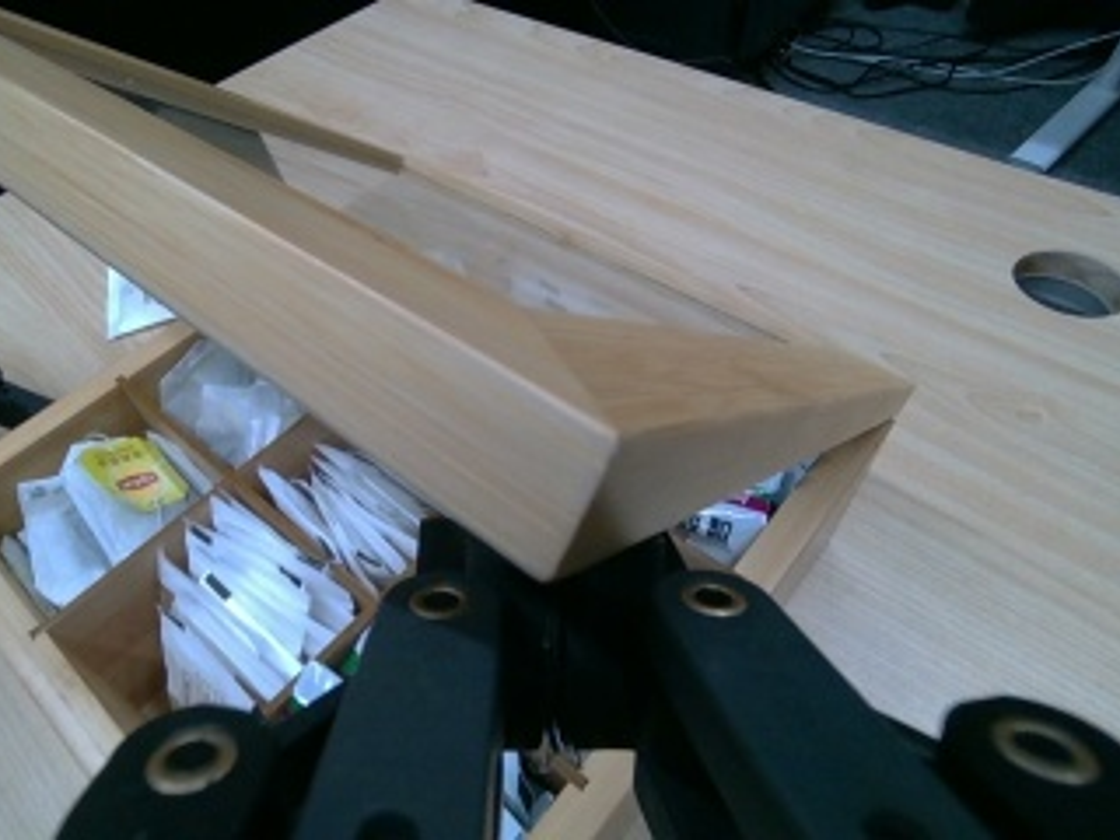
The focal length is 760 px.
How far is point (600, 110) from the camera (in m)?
0.506
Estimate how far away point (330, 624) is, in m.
0.214
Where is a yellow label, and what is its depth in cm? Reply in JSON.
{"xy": [127, 463], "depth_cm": 26.5}
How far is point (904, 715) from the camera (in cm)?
25.1
